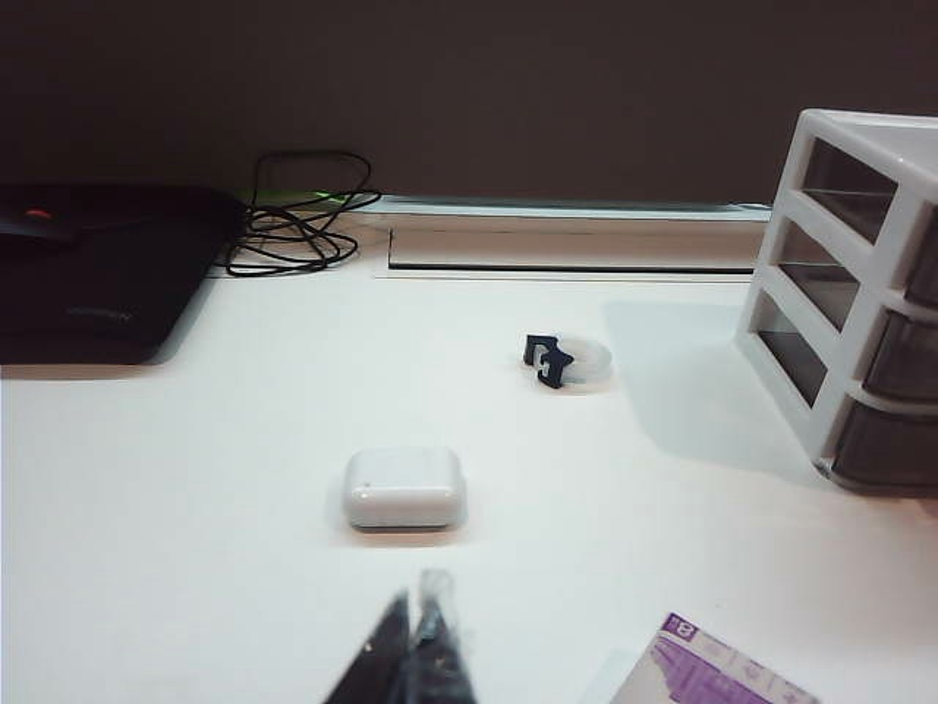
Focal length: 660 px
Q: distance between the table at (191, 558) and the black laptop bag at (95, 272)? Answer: 27.2 cm.
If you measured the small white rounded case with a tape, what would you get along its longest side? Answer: 5.6 cm.
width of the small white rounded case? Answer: 3.9 cm.
